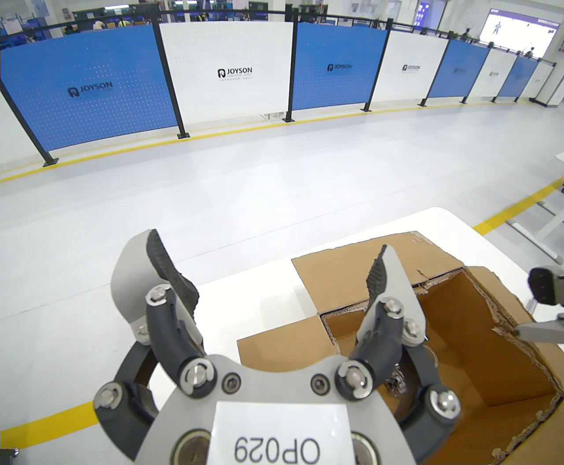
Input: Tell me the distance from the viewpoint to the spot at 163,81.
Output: 202.7 cm
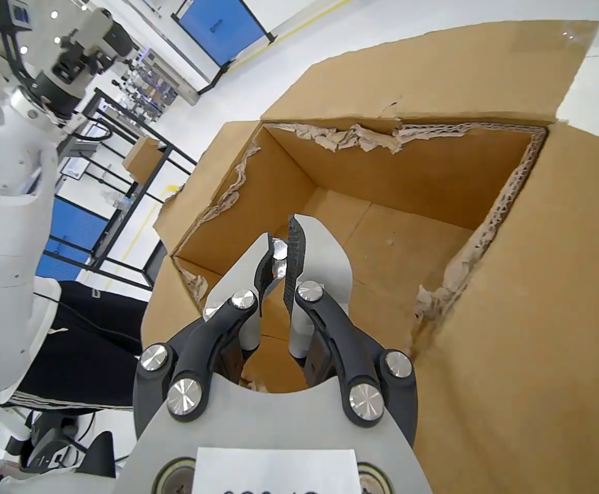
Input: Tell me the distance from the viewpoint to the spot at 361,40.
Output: 178.0 cm
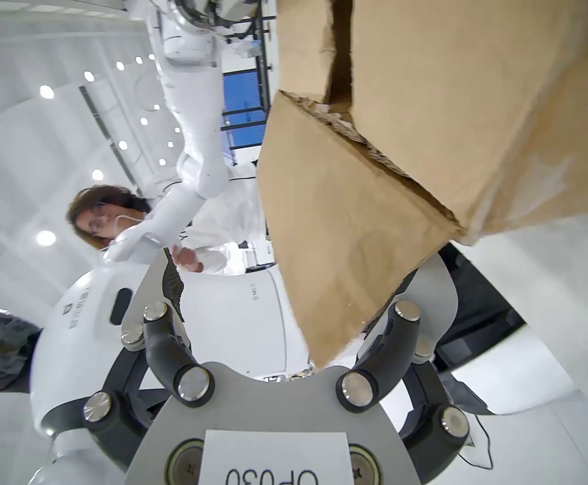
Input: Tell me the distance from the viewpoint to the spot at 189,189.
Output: 55.4 cm
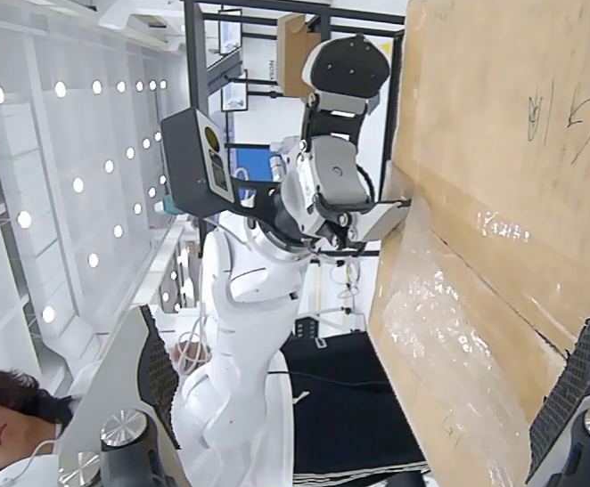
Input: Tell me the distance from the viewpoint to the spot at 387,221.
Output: 27.6 cm
